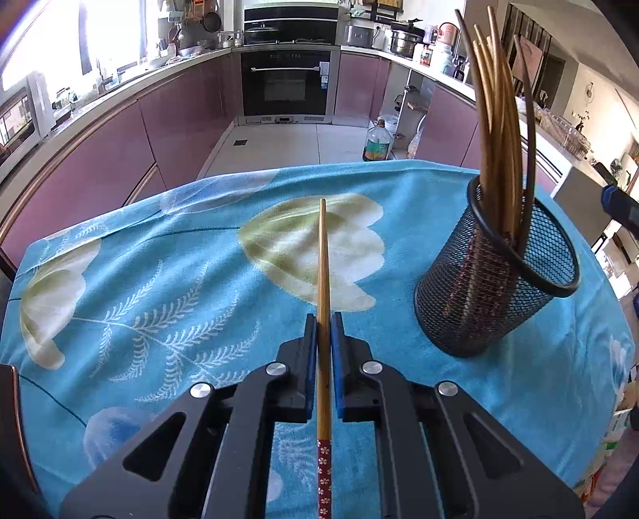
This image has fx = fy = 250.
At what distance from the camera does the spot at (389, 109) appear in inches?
64.2 inches.
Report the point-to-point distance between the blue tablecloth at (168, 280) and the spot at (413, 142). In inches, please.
59.7 inches.
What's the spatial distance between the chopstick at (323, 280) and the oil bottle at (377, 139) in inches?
64.1 inches.
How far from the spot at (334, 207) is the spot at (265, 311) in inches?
4.5 inches.
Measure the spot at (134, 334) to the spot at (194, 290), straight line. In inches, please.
2.3 inches.
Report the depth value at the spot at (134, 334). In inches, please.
5.1 inches.
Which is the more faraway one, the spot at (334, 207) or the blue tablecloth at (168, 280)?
The spot at (334, 207).
